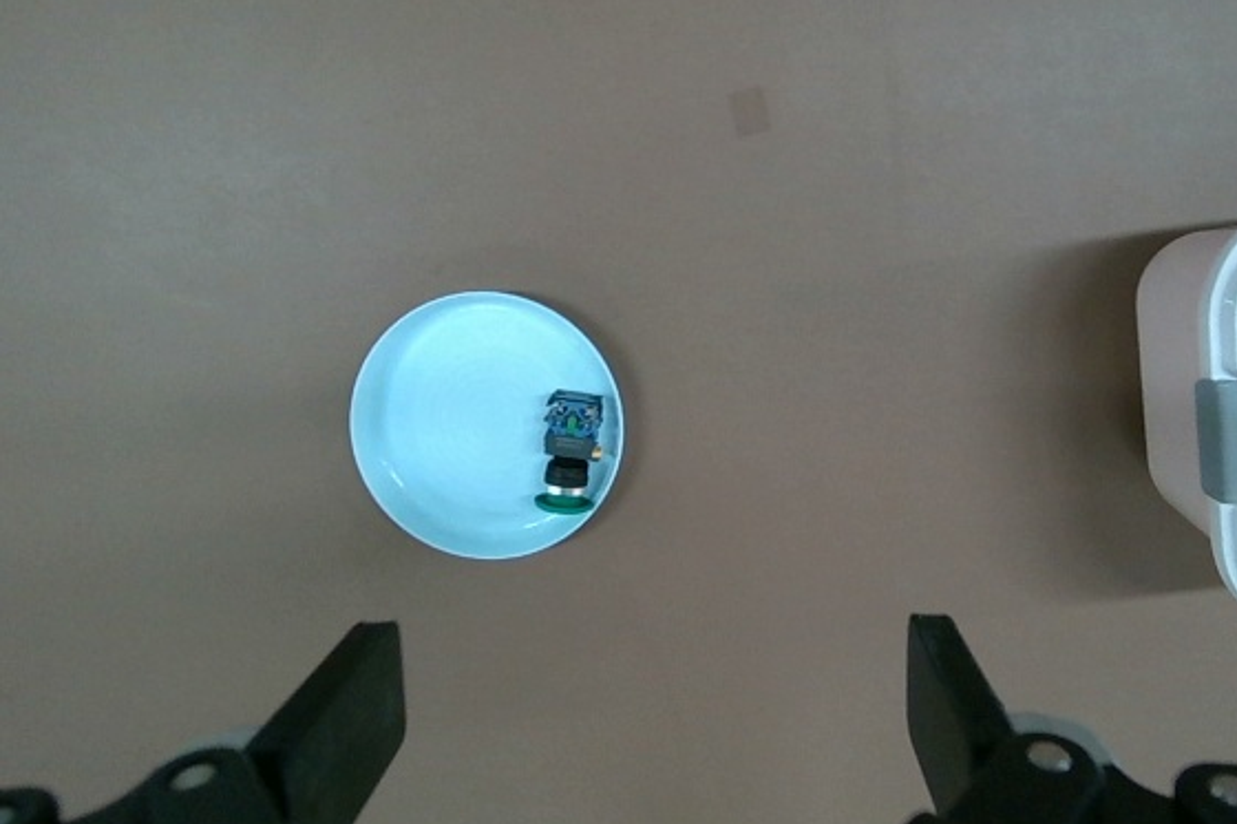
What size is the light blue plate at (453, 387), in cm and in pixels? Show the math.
Real span ≈ 18.5 cm
Opposite edges: (352, 425), (624, 425)
Span in pixels = 624 − 352 = 272 px
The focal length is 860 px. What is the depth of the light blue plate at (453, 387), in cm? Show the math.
Depth = focal length × real span / span in pixels = 860 × 18.5 / 272 = 58.5 cm
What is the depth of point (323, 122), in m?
0.57
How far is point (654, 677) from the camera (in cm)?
61.3
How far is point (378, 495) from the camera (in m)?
0.58
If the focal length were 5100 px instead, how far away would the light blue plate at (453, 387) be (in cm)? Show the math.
Depth = focal length × real span / span in pixels = 5100 × 18.5 / 272 = 346.9 cm
